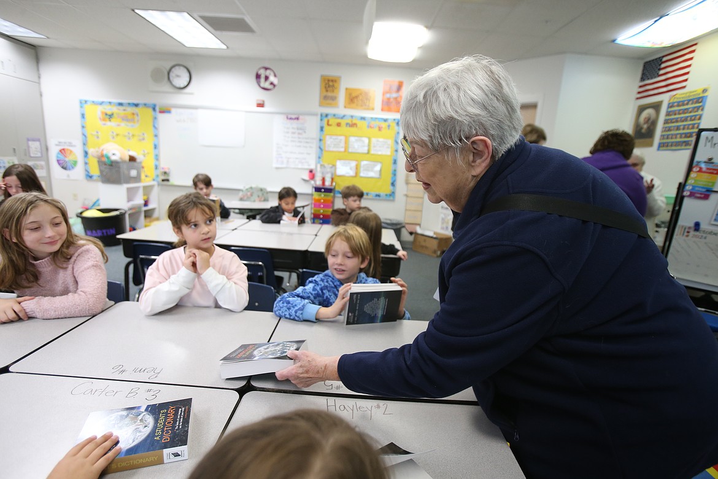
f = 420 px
Measured from the camera, the book with space cover at (143,432) is 873 mm away.
The surface at (404,367) lies at roughly 882 mm from the camera.
From the lens, the surface at (442,364) is about 854 mm away.
Taking depth into account, the surface at (705,405) and the surface at (442,364) are 536 mm apart.
The direct distance between the surface at (626,307) and the book with space cover at (143,432) works out to 1020 mm.
From where the picture was taken, the surface at (705,405) is about 844 mm away.
As far as I can tell, the surface at (626,307) is 834 mm from the camera.
